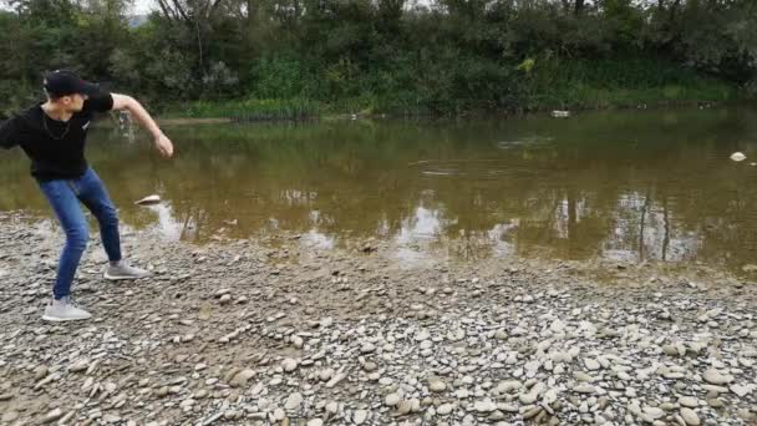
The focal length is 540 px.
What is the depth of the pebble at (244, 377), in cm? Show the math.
Opposite edges: (232, 386), (251, 369)
Actual size ≈ 20.0 cm
Size in pixels = √((251 − 232)² + (386 − 369)²) = 25 px
Distance from the camera = focal length × actual size / size in pixels = 540 × 20.0 / 25 = 432.0 cm
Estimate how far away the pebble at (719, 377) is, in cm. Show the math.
Opposite edges: (703, 372), (730, 382)
Actual size ≈ 20.7 cm
Size in pixels = √((730 − 703)² + (382 − 372)²) = 29 px
Distance from the camera = focal length × actual size / size in pixels = 540 × 20.7 / 29 = 385.4 cm
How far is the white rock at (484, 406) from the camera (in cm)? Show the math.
Opposite edges: (473, 406), (496, 404)
Actual size ≈ 15.5 cm
Size in pixels = √((496 − 473)² + (406 − 404)²) = 23 px
Distance from the camera = focal length × actual size / size in pixels = 540 × 15.5 / 23 = 363.9 cm
